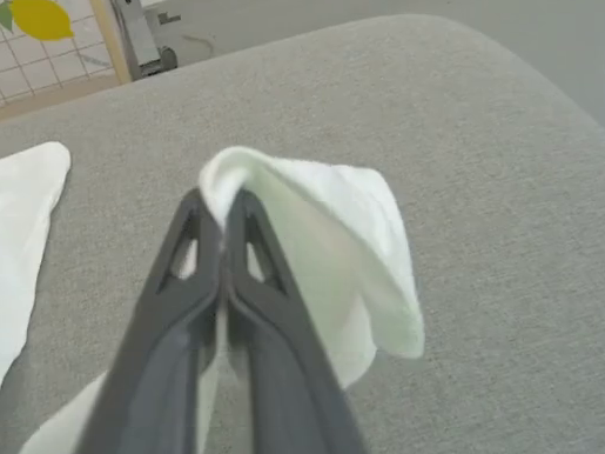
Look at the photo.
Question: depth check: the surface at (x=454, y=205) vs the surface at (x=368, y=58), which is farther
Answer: The surface at (x=368, y=58)

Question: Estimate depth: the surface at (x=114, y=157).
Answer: 36.8 cm

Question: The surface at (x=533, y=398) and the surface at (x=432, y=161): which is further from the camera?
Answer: The surface at (x=432, y=161)

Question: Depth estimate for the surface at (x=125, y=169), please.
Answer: 36.0 cm

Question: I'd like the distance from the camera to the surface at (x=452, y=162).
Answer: 36.0 cm

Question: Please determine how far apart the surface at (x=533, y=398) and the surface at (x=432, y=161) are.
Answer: 14.2 cm

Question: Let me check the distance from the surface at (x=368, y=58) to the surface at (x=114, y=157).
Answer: 20.1 cm

